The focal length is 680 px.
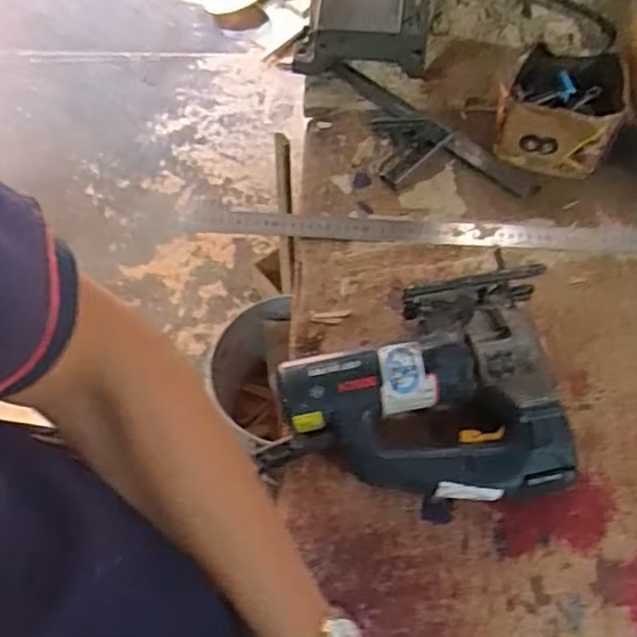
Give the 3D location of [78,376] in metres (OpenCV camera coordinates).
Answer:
(-0.118, 0.029, 0.331)

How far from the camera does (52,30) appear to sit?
1.908 metres

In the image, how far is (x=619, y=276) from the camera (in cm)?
67.8

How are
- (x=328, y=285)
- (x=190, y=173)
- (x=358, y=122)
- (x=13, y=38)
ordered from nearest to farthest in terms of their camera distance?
(x=328, y=285) < (x=358, y=122) < (x=190, y=173) < (x=13, y=38)

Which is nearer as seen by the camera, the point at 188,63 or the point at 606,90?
the point at 606,90

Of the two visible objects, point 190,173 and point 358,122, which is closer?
point 358,122

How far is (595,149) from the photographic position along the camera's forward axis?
700mm

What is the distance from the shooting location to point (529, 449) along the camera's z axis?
551 mm

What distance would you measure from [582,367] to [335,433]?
0.246 metres

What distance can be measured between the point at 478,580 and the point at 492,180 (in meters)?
0.418

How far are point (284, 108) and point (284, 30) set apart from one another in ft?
0.720

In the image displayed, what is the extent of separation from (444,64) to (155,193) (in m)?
0.993

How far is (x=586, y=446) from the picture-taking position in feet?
1.944

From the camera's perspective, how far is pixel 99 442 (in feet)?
1.164

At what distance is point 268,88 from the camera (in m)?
1.743

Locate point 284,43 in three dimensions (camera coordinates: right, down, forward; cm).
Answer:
(-8.4, -67.8, 173.0)

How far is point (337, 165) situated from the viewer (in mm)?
765

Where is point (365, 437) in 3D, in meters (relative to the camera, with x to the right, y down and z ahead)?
(0.039, 0.100, 0.566)

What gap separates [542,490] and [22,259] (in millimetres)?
446

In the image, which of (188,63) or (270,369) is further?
(188,63)

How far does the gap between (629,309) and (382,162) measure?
298mm

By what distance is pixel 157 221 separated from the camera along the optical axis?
64.61 inches

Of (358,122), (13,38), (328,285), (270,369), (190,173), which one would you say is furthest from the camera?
(13,38)
